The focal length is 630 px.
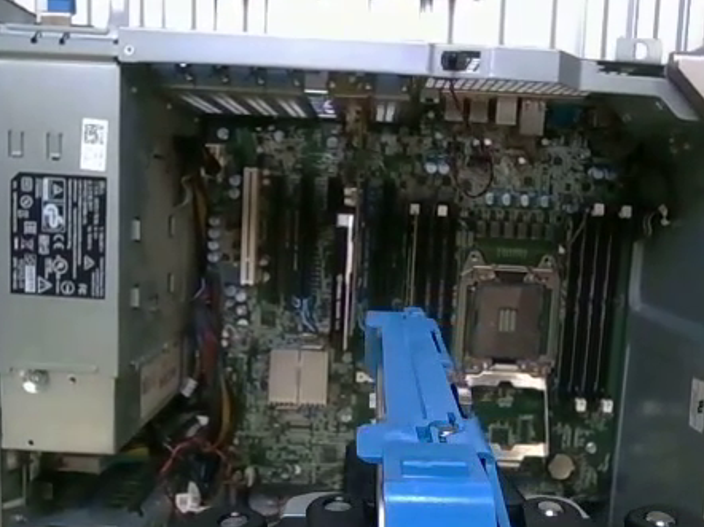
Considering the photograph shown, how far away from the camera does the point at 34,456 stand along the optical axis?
37.6cm

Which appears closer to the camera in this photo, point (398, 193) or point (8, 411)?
point (8, 411)

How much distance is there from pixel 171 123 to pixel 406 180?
0.172 metres

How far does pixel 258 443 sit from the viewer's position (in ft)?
1.628

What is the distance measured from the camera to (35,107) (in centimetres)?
32.8

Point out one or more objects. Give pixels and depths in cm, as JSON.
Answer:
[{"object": "motherboard", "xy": [497, 317], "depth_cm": 48.0}]

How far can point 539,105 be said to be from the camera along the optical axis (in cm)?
43.6

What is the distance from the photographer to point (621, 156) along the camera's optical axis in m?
0.469

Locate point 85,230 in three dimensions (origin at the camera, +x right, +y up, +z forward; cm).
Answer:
(-14.0, 1.8, 33.4)

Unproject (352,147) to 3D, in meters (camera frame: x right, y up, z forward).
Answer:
(0.001, 0.087, 0.474)

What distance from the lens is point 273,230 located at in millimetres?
478

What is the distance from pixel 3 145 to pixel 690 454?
0.427 m

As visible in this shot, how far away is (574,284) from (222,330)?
270 mm

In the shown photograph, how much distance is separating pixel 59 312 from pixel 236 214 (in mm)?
167

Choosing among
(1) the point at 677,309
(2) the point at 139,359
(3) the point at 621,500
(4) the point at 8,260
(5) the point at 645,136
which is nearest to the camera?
(4) the point at 8,260

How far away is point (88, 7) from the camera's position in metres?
0.340

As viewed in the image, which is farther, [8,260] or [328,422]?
[328,422]

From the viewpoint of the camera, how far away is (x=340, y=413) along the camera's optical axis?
1.611 ft
